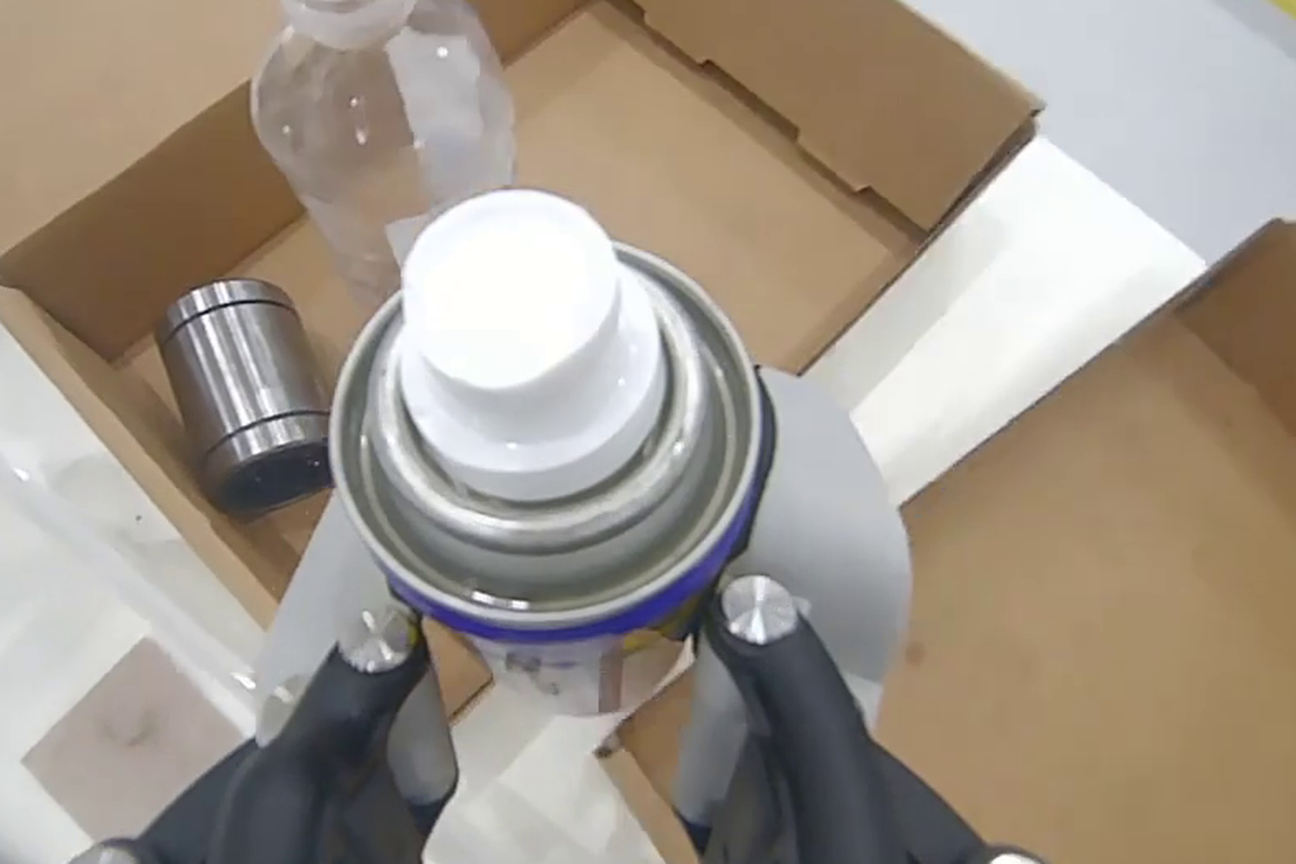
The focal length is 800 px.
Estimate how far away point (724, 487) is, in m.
0.081
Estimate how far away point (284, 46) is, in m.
0.188
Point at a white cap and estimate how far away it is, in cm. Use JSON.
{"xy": [531, 376], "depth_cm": 6.1}
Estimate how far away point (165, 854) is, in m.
0.074
